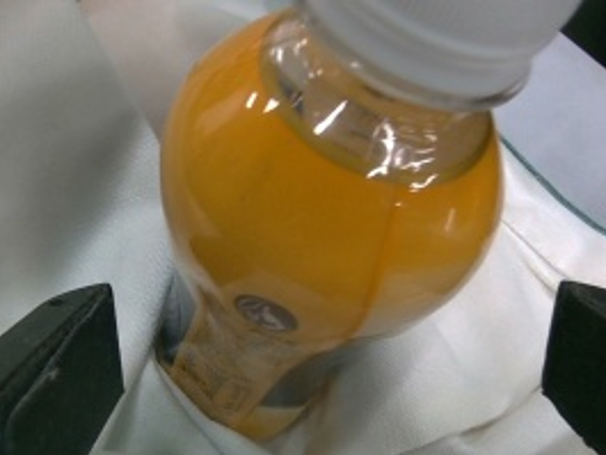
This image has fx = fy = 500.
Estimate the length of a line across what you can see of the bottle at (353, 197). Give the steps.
Physical size ≈ 5.4 cm
Edge pixels: (168, 131), (487, 245)
Size in the image = √((487 - 168)² + (245 - 131)²) = 339 px
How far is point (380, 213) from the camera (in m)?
0.068
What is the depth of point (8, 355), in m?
0.067
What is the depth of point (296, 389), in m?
0.143
